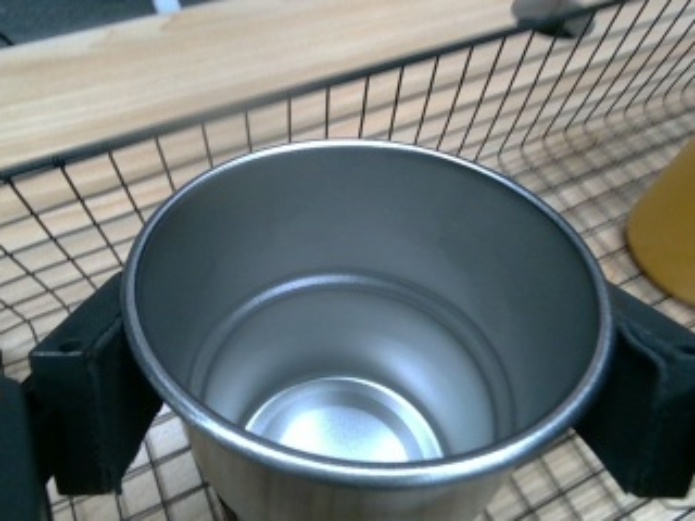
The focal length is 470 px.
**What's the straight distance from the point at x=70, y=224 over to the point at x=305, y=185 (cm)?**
14.2 cm

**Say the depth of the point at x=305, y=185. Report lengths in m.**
0.098 m

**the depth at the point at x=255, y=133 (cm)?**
22.3 cm

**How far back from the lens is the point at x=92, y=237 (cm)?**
18.7 cm

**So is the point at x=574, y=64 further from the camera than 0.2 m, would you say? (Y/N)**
Y

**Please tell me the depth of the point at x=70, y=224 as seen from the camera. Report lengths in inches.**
7.5 in

